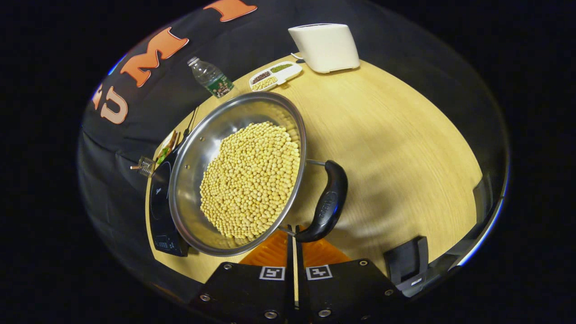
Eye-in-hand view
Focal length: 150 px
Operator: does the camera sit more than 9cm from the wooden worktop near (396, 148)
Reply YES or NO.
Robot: YES
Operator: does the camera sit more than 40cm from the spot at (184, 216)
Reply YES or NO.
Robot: NO
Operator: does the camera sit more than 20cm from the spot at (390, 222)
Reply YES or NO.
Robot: NO
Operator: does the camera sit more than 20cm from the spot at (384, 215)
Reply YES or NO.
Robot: NO
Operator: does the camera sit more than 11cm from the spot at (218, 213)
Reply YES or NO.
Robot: YES
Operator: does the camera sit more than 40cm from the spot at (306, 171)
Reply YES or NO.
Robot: NO
